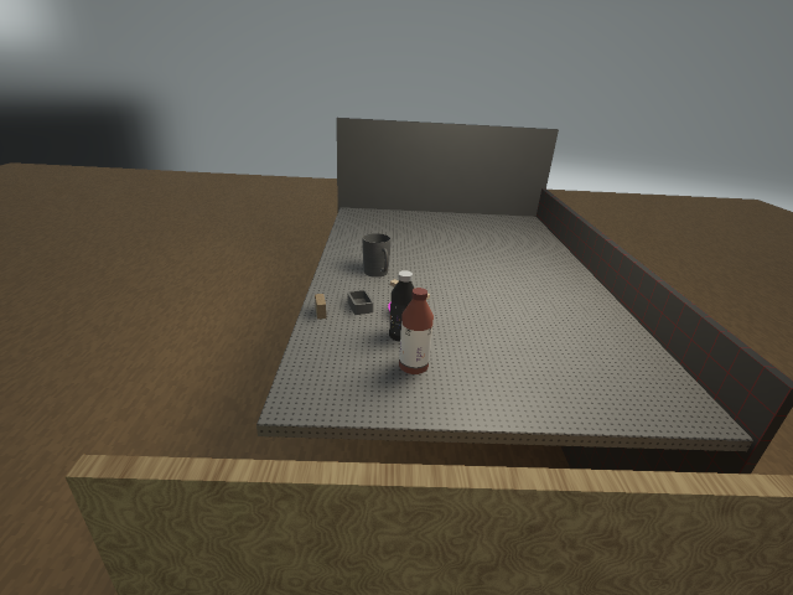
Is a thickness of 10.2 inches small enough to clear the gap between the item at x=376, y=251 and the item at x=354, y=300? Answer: No
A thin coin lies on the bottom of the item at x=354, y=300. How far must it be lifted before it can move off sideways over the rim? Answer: 0.9 inches
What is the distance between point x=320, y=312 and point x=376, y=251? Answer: 11.4 inches
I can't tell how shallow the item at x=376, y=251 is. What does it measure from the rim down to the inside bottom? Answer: 4.3 inches
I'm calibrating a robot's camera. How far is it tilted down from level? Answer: 28°
